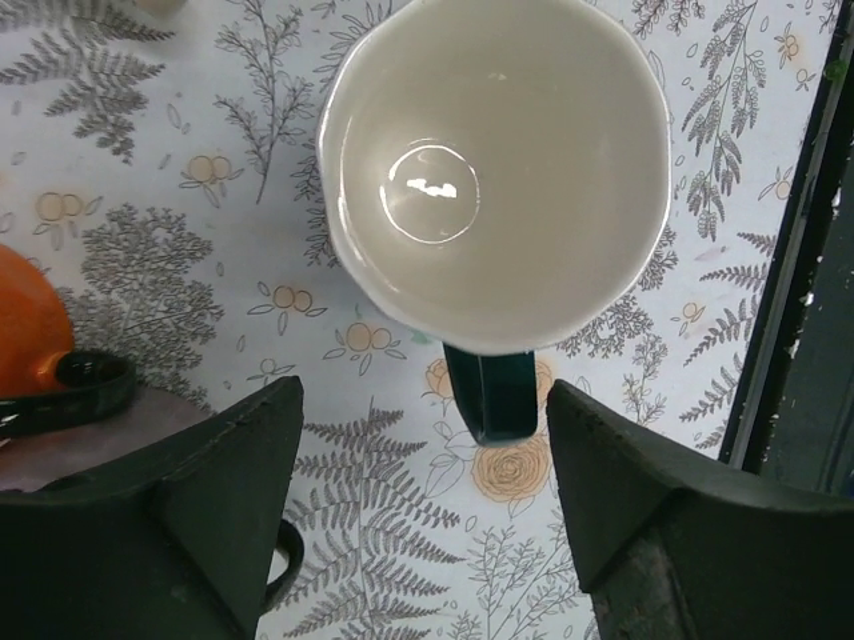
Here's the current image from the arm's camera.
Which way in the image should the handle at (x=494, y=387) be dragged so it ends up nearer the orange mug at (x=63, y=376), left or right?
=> left
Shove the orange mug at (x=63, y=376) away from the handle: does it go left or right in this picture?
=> left
